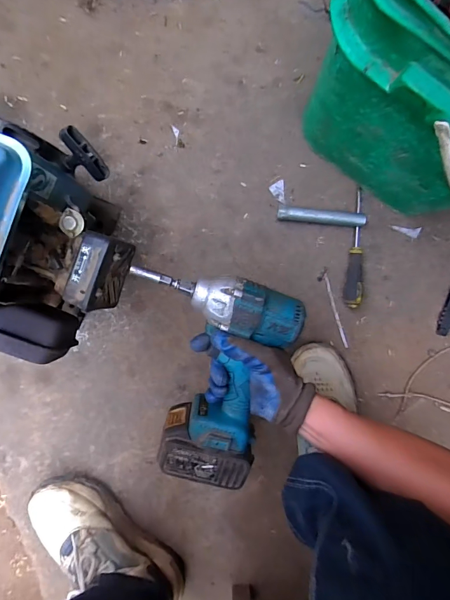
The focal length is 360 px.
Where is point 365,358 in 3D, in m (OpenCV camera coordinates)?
(0.234, 0.097, 0.599)

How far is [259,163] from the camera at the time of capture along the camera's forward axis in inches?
23.35

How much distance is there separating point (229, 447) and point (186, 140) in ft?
1.53

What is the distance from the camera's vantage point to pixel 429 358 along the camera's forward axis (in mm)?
598

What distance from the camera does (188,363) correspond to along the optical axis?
60.4 centimetres

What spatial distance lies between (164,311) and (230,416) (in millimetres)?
232

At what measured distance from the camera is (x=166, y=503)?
1.985ft

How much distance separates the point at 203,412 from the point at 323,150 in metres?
0.42

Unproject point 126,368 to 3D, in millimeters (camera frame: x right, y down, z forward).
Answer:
(-164, 114, 598)

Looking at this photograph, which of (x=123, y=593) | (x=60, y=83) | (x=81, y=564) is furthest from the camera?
(x=60, y=83)

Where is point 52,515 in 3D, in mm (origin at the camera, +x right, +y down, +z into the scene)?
(-259, 324, 543)

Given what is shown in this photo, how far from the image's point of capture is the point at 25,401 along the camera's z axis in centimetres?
59.7

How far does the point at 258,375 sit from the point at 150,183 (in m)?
0.37

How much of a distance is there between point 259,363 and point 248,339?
2.7 cm

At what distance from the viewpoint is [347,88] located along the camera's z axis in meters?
0.39

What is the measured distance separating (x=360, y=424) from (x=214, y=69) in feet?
1.86

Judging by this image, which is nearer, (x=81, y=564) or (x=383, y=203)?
(x=81, y=564)

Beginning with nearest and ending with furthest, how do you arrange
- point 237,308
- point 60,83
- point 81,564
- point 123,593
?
point 237,308 → point 123,593 → point 81,564 → point 60,83

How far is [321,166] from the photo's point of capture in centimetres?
58.5

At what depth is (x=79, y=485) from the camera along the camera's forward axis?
22.55 inches

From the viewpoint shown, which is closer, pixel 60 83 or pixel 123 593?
pixel 123 593

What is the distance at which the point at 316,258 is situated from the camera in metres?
0.59
